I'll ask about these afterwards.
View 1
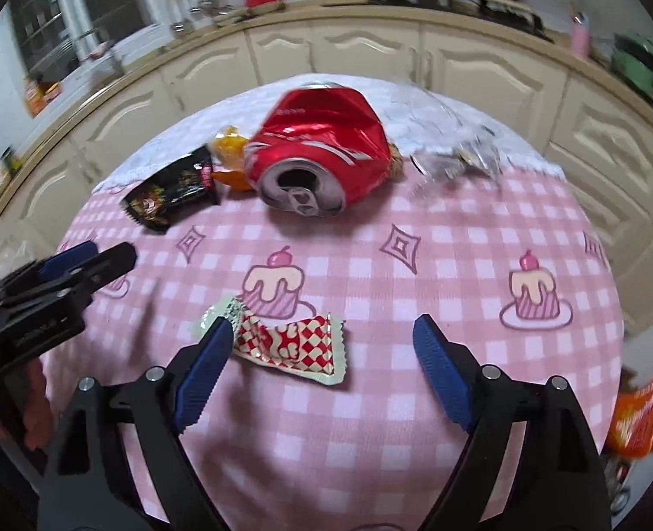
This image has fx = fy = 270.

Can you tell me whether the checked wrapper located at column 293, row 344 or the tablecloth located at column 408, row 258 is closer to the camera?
checked wrapper
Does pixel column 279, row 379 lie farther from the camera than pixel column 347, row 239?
no
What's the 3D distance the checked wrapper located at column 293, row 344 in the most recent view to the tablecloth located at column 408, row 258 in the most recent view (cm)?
7.8
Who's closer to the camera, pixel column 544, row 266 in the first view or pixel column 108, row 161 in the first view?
pixel column 544, row 266 in the first view
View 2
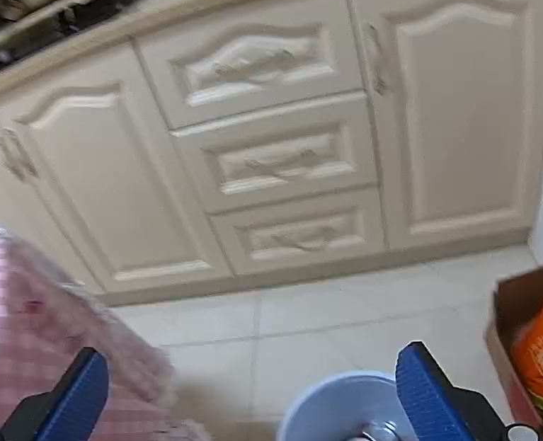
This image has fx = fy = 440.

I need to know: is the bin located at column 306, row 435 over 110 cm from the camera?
no
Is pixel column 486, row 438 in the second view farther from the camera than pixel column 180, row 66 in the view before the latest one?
no
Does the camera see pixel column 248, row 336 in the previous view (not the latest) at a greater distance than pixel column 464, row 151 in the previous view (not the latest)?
no
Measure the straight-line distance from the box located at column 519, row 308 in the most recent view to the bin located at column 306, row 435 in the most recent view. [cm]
54.1
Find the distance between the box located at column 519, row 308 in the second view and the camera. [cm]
84.3
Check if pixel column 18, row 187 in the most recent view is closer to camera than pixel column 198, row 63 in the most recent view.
no
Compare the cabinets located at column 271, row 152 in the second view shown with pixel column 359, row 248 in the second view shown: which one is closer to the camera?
cabinets located at column 271, row 152 in the second view shown
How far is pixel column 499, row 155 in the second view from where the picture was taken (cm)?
89.7
